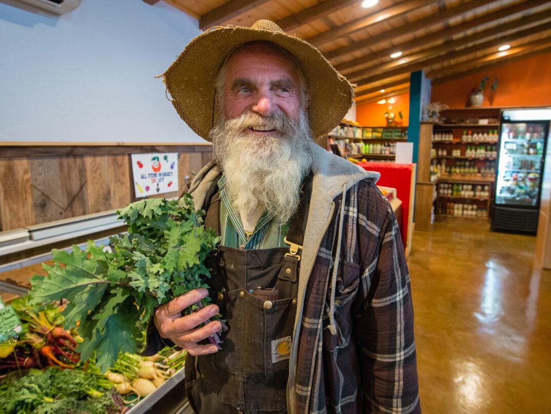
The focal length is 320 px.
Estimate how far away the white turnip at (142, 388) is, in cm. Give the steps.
Endpoints: (136, 378), (150, 394)
Real size ≈ 10.1 cm
Size in the image = √((150 - 136)² + (394 - 378)²) = 21 px
Distance = focal length × real size / size in the image = 320 × 10.1 / 21 = 153.9 cm
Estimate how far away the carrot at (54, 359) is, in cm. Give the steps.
Endpoints: (43, 346), (70, 368)
Real size ≈ 16.3 cm
Size in the image = √((70 - 43)² + (368 - 346)²) = 35 px
Distance = focal length × real size / size in the image = 320 × 16.3 / 35 = 149.0 cm
